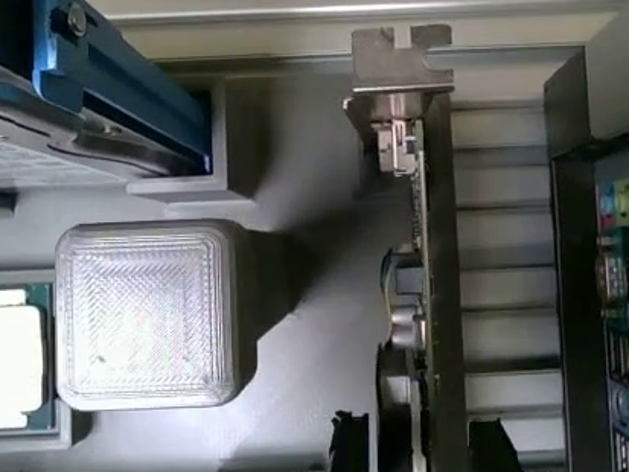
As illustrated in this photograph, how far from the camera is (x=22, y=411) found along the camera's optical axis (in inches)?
8.80

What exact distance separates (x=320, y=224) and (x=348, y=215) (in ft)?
0.036

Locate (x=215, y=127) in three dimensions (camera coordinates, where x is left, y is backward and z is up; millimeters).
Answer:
(31, -191, 34)

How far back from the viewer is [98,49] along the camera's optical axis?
4.63 inches

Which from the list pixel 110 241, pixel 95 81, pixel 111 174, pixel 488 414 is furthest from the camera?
pixel 488 414

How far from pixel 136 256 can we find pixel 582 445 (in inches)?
7.24

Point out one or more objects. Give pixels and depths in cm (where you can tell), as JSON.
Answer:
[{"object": "blue-railed drive", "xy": [113, 67], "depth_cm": 12.5}, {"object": "metal bracket", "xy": [404, 67], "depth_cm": 10.8}, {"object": "gpu", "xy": [421, 233]}]

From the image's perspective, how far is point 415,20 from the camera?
0.768 feet

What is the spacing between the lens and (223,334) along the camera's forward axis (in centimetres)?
8.9

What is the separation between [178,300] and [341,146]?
0.495ft

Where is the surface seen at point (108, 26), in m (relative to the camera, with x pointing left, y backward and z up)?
(0.041, -0.121, 0.042)

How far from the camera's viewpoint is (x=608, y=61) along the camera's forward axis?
0.156 metres

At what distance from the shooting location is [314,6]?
238mm

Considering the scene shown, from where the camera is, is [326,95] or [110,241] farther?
[326,95]

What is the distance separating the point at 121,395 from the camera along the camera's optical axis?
0.090m

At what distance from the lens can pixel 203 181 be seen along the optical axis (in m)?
0.193

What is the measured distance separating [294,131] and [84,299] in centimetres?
15.3

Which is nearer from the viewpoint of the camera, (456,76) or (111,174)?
(111,174)
